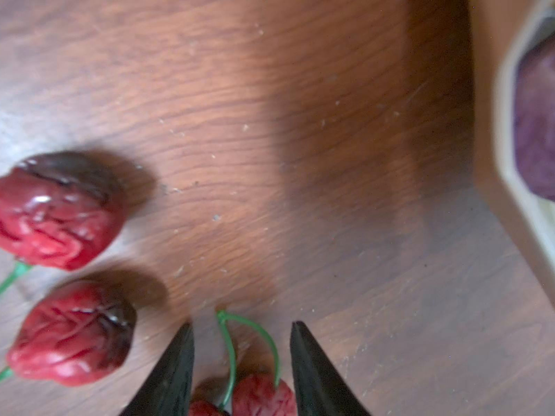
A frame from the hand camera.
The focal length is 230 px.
<question>Tell me the distance from the camera to the surface at (399, 81). I need it in centimeters.</question>
<answer>roughly 9.9 centimeters</answer>
<question>What's the distance to the surface at (485, 352) from the camera position, in centimeters?</question>
<answer>roughly 18.6 centimeters</answer>
<question>Depth to the surface at (196, 225), please. I need it in centimeters.</question>
<answer>roughly 8.3 centimeters</answer>
<question>Need to know if the surface at (201, 323) is further from the camera than the surface at (174, 161). Write 1 for yes and 0 for no.</question>
<answer>1</answer>
<question>For this image, is the surface at (398, 266) less than 20 centimeters away from the camera? Write 1 for yes and 0 for no.</question>
<answer>1</answer>
<question>From the camera, how far is the surface at (146, 278), in centimeters?</question>
<answer>roughly 8.1 centimeters</answer>
